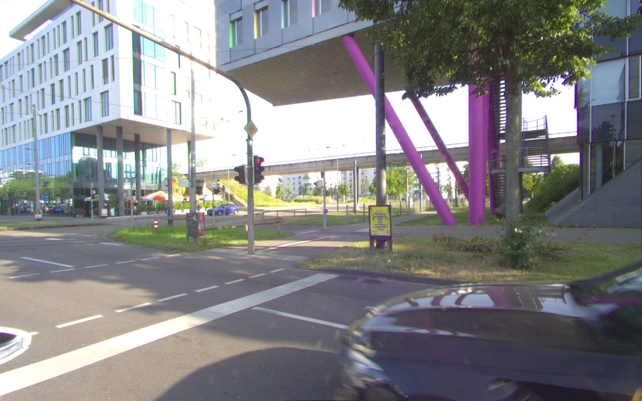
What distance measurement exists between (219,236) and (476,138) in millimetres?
13979

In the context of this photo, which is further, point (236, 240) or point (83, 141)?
point (83, 141)

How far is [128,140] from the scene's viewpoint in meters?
48.6

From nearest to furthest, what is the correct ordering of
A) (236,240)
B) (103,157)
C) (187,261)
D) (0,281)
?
(0,281)
(187,261)
(236,240)
(103,157)

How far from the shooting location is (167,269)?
8.01m

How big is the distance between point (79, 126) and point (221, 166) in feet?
96.1

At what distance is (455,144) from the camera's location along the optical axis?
3828 centimetres

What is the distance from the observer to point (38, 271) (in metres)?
7.53

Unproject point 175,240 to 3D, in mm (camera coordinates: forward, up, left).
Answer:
(13513, -1320, 5992)

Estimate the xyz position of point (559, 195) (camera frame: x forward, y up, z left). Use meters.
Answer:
(28.31, 0.87, -20.50)

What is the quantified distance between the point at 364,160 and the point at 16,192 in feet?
187

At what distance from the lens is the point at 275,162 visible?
173 feet

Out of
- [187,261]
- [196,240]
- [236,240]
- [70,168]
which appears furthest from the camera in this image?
[70,168]

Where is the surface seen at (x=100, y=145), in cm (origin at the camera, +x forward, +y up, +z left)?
(3954, 704, 2657)

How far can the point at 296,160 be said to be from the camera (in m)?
50.4

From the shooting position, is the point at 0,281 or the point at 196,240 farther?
the point at 196,240

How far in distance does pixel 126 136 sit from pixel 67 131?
266 inches

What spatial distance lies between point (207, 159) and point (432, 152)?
170ft

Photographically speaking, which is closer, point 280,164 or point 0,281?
point 0,281

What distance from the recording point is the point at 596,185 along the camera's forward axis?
675 inches

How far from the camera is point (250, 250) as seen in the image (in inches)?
405

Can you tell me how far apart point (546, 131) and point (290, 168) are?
1354 inches

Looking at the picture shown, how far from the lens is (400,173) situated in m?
62.0
